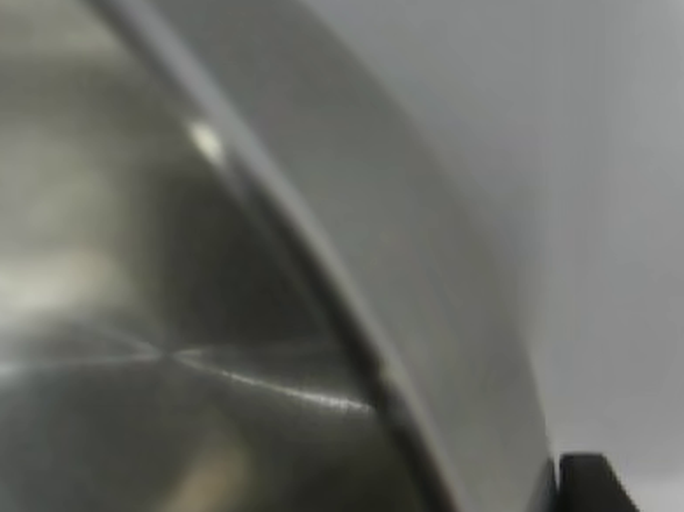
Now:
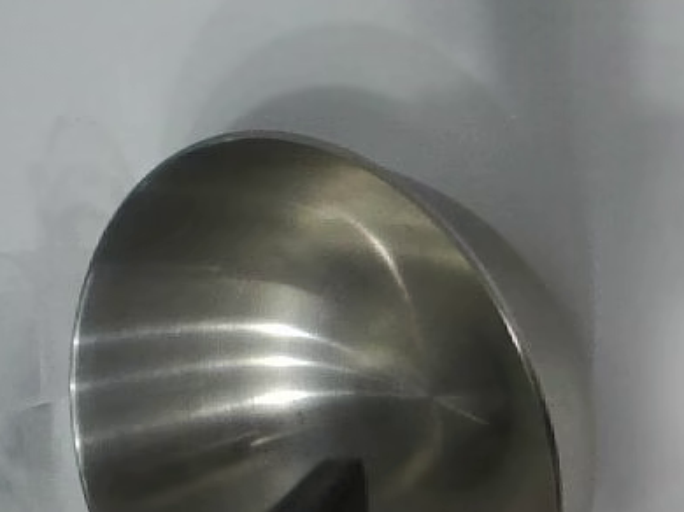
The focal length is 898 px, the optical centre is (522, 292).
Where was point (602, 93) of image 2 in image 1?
out of view
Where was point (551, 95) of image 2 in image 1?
out of view
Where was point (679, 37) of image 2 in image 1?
out of view
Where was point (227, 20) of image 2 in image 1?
out of view
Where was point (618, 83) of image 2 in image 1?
out of view
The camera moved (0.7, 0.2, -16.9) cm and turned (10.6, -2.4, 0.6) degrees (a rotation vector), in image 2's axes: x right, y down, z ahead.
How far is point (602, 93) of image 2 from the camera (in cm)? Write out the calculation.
Same point in image 1: out of view, so can't triangulate
Estimated depth ~ 20.6 cm
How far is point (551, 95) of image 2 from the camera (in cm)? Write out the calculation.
Same point in image 1: out of view, so can't triangulate
Estimated depth ~ 21.1 cm
